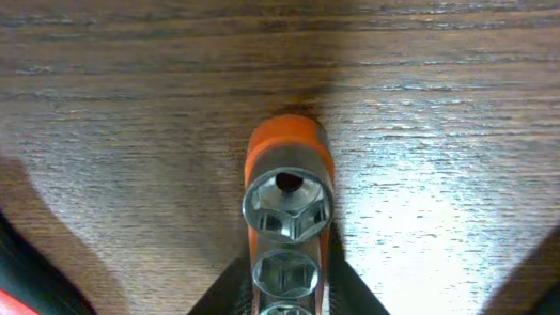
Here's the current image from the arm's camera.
The range offset of the surface at (221,248) beyond the surface at (322,76) is 2.4 centimeters.
The surface at (307,301) has a depth from the camera of 7.2 centimeters.
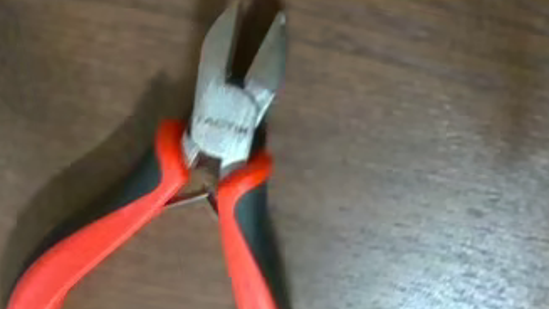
The surface at (143,279) has a depth from the camera of 13.7 centimeters.
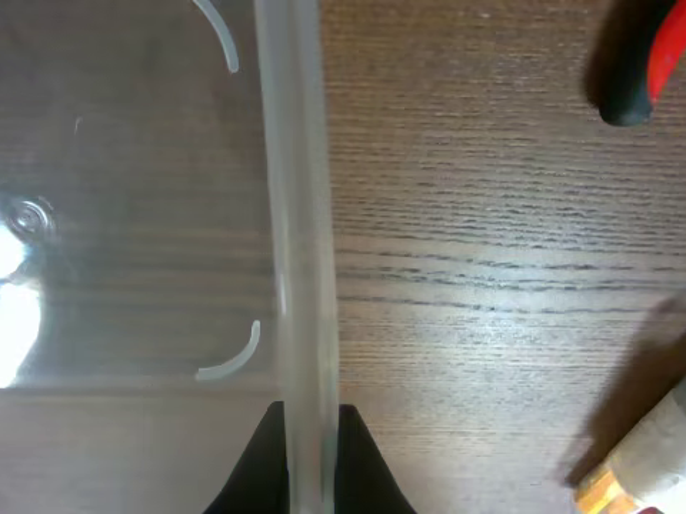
The surface at (65,56) has a depth from the camera of 12.8 centimeters.
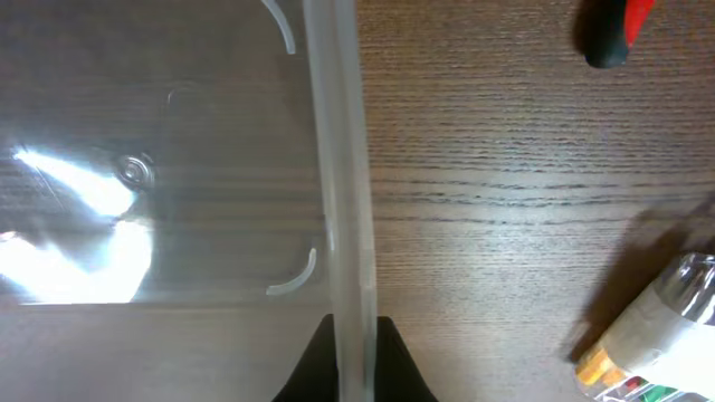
The surface at (129,161) has a depth from the camera of 15.7 centimeters.
